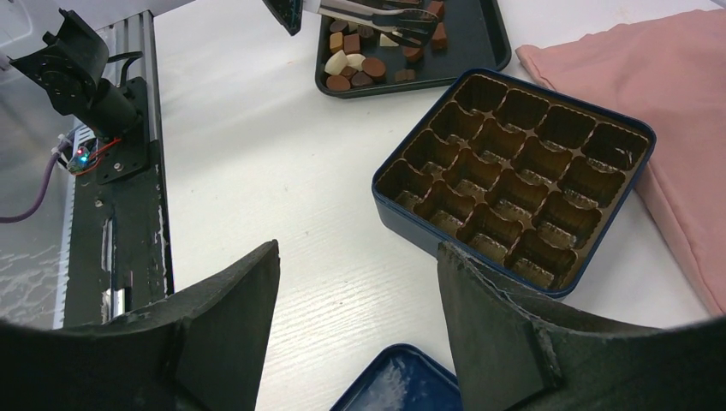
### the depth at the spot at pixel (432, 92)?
0.451 metres

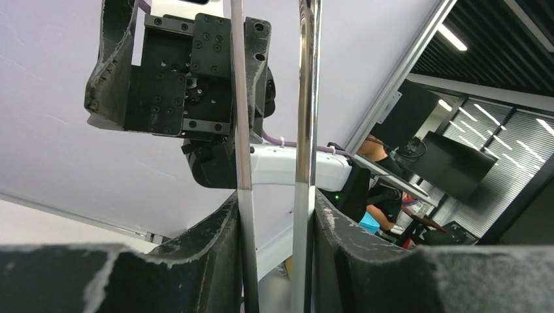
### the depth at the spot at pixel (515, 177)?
3.960 metres

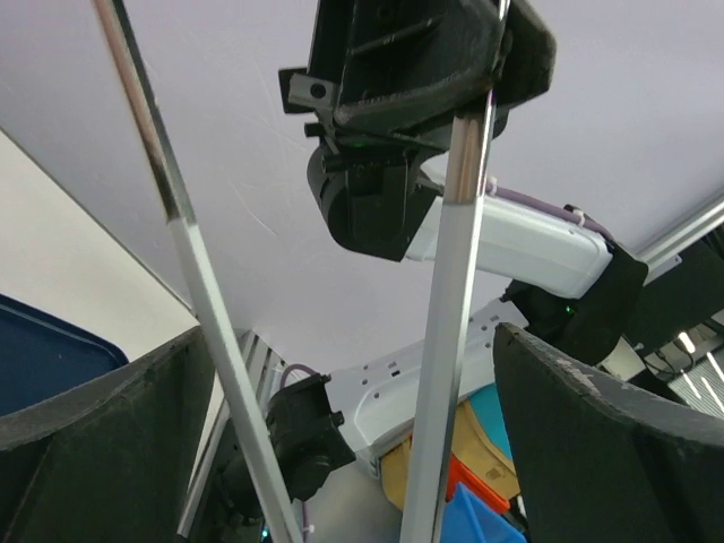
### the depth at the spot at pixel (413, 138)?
0.185 metres

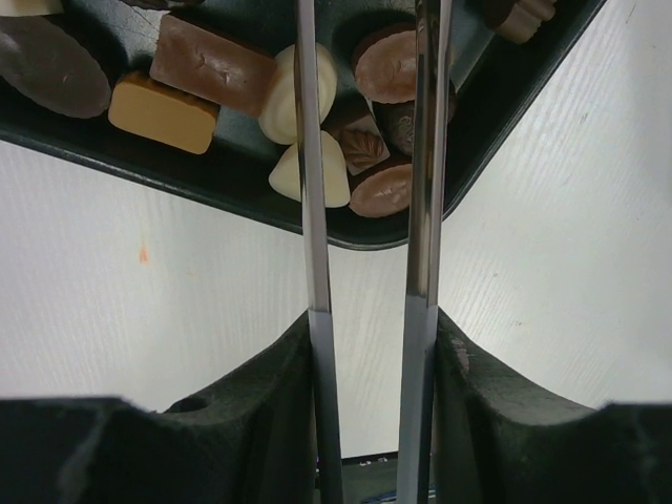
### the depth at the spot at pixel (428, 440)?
0.108 metres

